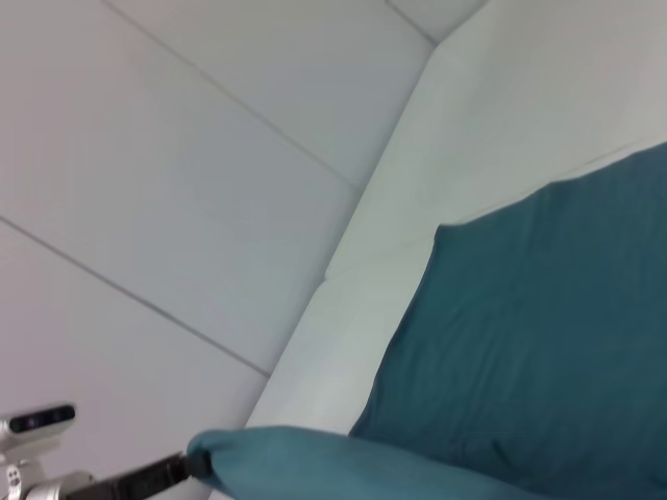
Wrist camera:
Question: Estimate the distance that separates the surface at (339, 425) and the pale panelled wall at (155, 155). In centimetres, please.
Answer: about 55.8 cm

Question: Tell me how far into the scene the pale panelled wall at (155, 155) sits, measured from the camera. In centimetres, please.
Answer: about 102.9 cm

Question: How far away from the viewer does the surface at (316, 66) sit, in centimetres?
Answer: about 120.3 cm

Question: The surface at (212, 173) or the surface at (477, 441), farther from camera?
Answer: the surface at (212, 173)

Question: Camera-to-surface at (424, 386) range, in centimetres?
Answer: about 58.7 cm

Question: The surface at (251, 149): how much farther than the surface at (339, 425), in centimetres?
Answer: about 39.1 cm

